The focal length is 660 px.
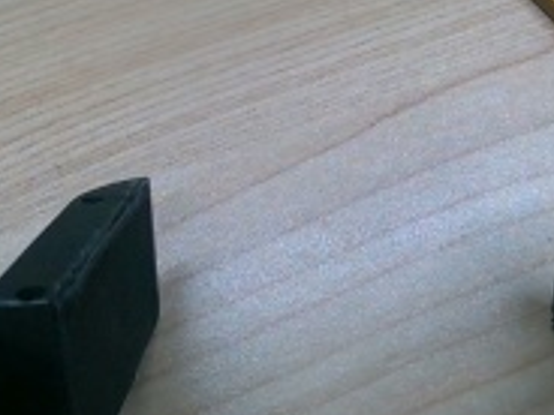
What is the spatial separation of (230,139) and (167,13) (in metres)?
0.04

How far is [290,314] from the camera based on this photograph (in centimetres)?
10.7

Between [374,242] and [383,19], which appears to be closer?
[374,242]

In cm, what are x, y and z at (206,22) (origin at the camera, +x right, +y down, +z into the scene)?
(-1.5, -3.9, 13.7)

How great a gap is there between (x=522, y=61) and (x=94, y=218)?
9.3cm

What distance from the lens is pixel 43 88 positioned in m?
0.13

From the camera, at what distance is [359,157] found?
4.75 inches

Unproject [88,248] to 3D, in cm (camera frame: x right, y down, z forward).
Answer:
(-2.1, 0.5, 7.4)

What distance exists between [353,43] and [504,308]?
6.1 cm

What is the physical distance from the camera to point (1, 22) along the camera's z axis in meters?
0.14

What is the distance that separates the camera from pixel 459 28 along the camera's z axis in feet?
0.44

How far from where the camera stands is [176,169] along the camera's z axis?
12.0 cm

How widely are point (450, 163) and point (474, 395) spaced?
4.2 cm

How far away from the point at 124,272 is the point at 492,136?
0.07 metres

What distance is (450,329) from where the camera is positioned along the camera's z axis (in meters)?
0.10

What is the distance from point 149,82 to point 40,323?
75 millimetres

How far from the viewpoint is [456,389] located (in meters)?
0.10

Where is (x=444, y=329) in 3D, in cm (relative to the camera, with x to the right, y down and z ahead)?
(2.7, 2.0, 10.5)

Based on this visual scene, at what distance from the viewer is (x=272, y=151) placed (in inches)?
4.78

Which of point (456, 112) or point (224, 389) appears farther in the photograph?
point (456, 112)

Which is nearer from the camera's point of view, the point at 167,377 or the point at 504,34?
the point at 167,377
